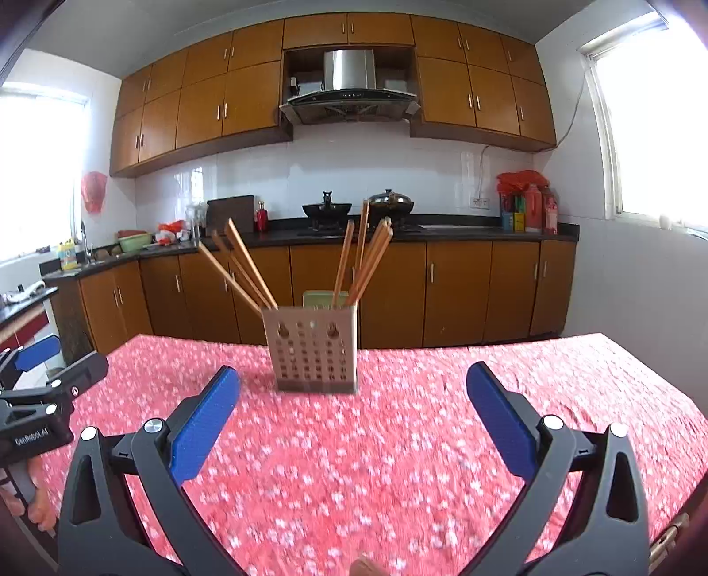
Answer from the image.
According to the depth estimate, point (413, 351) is 52.1 centimeters from the camera.
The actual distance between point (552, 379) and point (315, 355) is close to 41.6 centimeters.
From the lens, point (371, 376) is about 44.5 centimeters away.
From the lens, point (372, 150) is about 185.9 centimeters away.
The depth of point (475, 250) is 147.5 centimeters.
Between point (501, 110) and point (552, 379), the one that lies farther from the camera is point (501, 110).
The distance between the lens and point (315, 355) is 38.2 centimeters.
